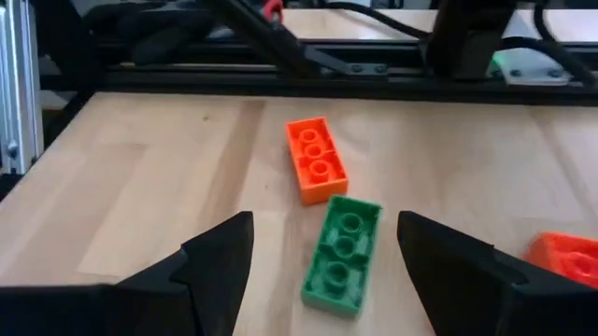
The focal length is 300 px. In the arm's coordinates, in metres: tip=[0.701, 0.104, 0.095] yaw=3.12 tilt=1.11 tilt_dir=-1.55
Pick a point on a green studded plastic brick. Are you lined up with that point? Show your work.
Green studded plastic brick: at (334, 285)
Going straight down, the gripper lands at: (331, 295)
Offset right in the image ≈ 0.002 m
Offset up in the image ≈ 0.004 m
Image right, in the arm's axes = (cos(yaw), sin(yaw)) = (cos(3.12), sin(3.12)) = (-1.000, 0.022)
Image up, in the arm's axes = (-sin(yaw), cos(yaw)) = (-0.022, -1.000)
Move = offset right × image right + offset up × image up = 0.002 × (-1.000, 0.022) + 0.004 × (-0.022, -1.000) = (-0.002, -0.004) m
Goal = tip + move = (0.701, 0.104) + (-0.002, -0.004) = (0.699, 0.100) m
Distance to move = √((-0.002)² + (-0.004)²) = 0.004 m
Lined up (within 0.02 m)? 0.004 < 0.02, so yes
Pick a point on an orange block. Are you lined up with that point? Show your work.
Orange block: at (322, 178)
Going straight down, the gripper lands at: (331, 295)
Offset right in the image ≈ -0.001 m
Offset up in the image ≈ 0.075 m
Image right, in the arm's axes = (cos(yaw), sin(yaw)) = (cos(3.12), sin(3.12)) = (-1.000, 0.022)
Image up, in the arm's axes = (-sin(yaw), cos(yaw)) = (-0.022, -1.000)
Move = offset right × image right + offset up × image up = -0.001 × (-1.000, 0.022) + 0.075 × (-0.022, -1.000) = (-0.001, -0.075) m
Goal = tip + move = (0.701, 0.104) + (-0.001, -0.075) = (0.700, 0.029) m
Distance to move = √((-0.001)² + (-0.075)²) = 0.075 m
Lined up (within 0.02 m)? 0.075 ≥ 0.02, so no
